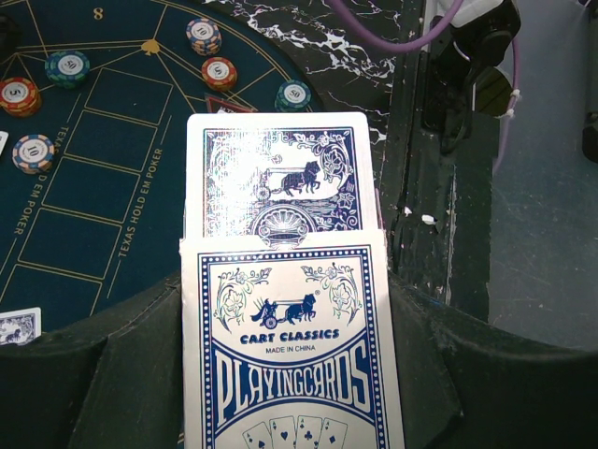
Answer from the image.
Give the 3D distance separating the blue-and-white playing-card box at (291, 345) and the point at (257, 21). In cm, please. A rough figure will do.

51 centimetres

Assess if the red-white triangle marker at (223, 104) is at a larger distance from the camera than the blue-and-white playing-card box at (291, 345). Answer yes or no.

yes

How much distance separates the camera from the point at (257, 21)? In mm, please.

506 millimetres

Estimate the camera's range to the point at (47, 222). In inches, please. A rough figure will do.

15 inches

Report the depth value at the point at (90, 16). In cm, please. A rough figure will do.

46 centimetres

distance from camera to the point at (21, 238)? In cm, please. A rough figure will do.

38 centimetres

